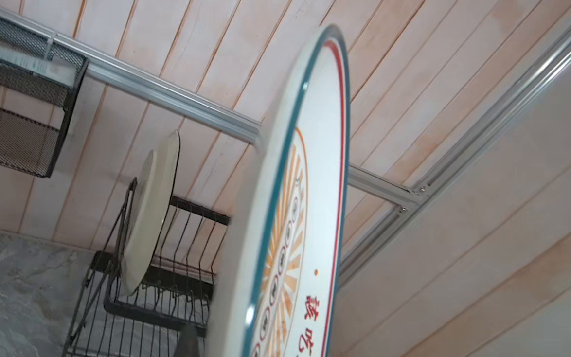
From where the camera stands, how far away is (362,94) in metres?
0.665

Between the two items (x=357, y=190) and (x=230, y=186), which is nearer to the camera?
(x=230, y=186)

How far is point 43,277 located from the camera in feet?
1.710

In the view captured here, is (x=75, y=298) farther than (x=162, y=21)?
Yes

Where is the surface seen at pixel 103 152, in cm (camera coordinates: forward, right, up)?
(54.1, -33.4, 4.3)

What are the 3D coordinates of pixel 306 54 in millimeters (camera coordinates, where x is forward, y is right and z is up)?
(104, 6, 36)

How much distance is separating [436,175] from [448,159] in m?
0.041

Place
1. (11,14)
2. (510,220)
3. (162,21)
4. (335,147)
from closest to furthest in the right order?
(335,147)
(11,14)
(162,21)
(510,220)

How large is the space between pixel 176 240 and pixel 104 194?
195 millimetres

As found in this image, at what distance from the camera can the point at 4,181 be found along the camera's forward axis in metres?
0.498

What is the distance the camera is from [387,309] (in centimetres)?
85.9

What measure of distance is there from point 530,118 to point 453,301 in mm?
365

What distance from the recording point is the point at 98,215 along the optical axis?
23.98 inches

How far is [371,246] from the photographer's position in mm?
904

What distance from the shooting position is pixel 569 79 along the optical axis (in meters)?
0.725

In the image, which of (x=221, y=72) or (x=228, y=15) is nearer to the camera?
(x=228, y=15)

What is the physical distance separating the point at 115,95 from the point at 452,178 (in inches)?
28.51

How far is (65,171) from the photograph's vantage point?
53.3 cm

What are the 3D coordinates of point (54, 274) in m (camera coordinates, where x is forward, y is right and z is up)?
(0.538, -0.427, -0.168)

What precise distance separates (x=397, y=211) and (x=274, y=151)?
2.743ft

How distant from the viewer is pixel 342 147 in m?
0.213

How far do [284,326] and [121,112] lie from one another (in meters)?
0.473

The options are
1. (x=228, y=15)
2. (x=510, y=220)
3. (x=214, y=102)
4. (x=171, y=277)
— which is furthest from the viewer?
(x=510, y=220)
